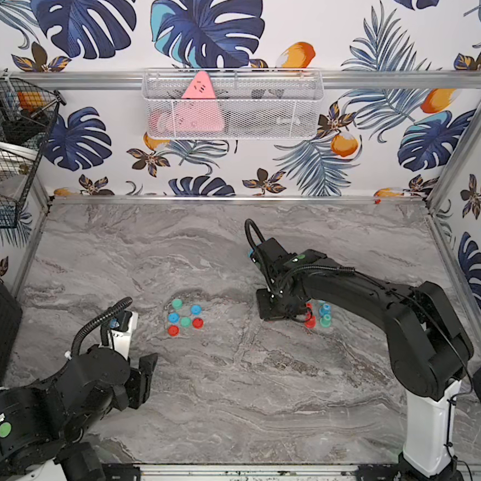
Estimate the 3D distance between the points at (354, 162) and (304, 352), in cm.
57.3
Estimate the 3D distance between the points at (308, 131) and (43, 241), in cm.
77.3
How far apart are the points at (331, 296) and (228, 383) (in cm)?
36.8
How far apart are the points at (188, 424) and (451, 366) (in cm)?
52.4
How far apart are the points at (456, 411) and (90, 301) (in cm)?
85.7
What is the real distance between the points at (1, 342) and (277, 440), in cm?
61.7
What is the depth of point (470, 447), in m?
0.81
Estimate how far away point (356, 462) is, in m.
0.80
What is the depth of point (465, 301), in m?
1.05
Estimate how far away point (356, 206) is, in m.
1.23
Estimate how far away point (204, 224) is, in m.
1.19
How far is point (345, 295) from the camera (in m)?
0.61
